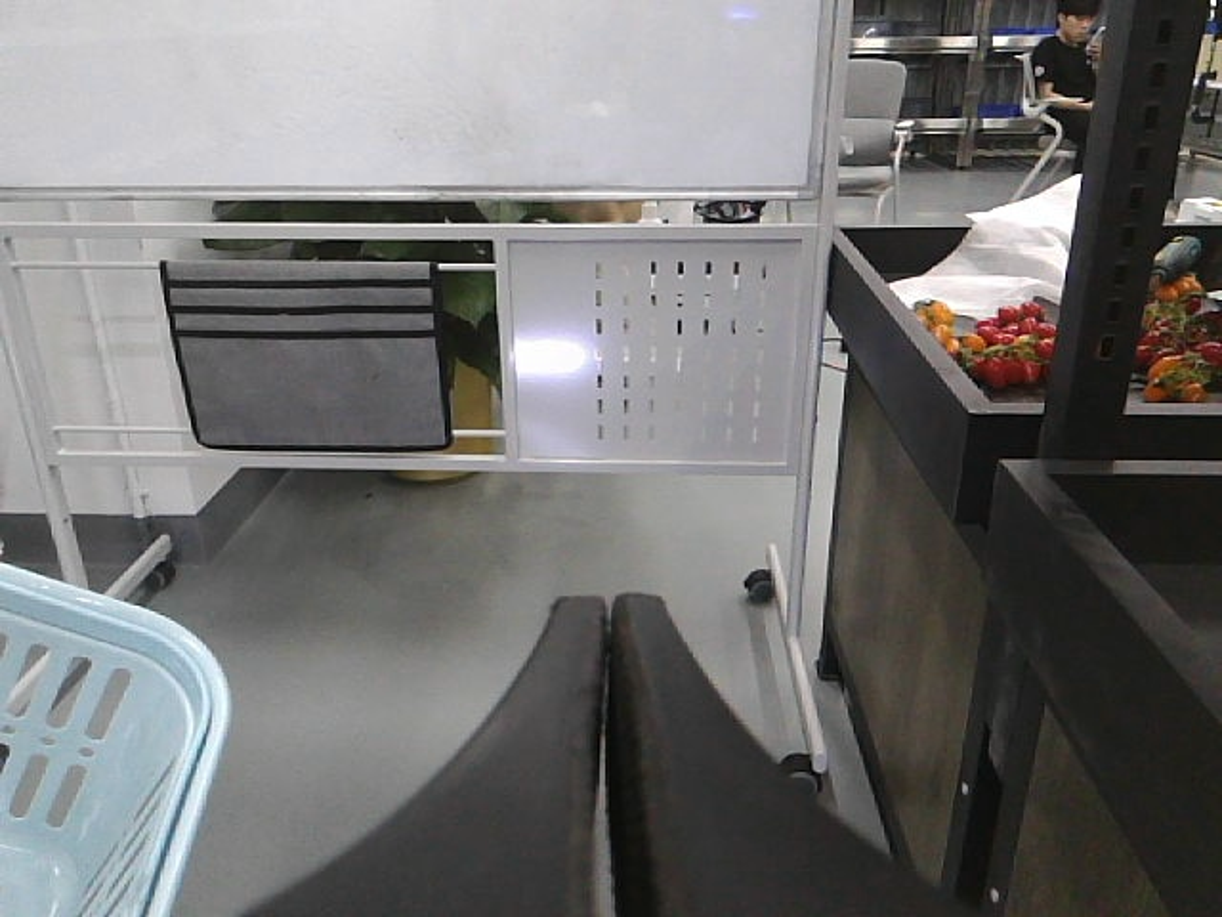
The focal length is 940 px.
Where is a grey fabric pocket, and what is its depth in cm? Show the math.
Location: (302, 354)
Endpoints: (176, 355), (440, 355)
Apparent span = 440 - 176 = 264 px
True span ~ 39.5 cm
Depth = focal length * true span / apparent span = 940 * 39.5 / 264 = 140.6 cm
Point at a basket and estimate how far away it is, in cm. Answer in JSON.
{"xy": [111, 696], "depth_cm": 41.7}
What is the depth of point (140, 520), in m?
1.936
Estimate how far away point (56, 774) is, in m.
0.399
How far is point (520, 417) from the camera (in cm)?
145.0
